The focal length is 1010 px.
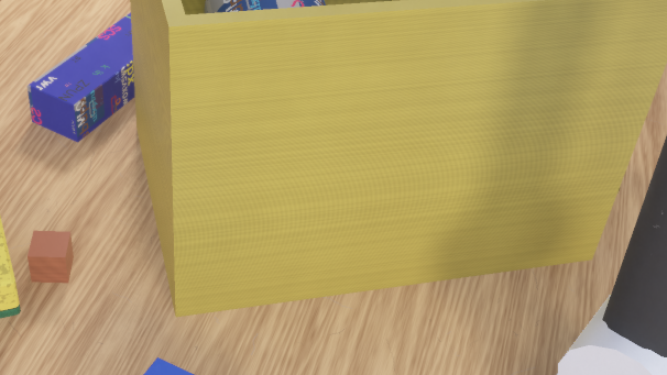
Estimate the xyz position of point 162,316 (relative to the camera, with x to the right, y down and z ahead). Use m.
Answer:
(-0.111, 0.084, 0.650)

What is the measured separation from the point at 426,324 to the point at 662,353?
0.191 m

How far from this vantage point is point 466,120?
1.978 feet

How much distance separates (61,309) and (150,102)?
146 mm

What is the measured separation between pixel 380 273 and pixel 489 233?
0.078 metres

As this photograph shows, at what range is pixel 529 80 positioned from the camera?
59.6 cm

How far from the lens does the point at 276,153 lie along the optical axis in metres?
0.581

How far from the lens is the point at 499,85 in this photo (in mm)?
591

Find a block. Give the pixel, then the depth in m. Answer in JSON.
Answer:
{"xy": [51, 256], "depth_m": 0.648}

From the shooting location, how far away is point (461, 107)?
595mm

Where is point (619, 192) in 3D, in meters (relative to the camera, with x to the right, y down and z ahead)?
(0.221, 0.004, 0.787)

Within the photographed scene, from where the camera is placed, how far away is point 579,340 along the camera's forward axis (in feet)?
1.727

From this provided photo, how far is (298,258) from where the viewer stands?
25.38 inches

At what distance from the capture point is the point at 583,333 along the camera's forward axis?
53.1 centimetres
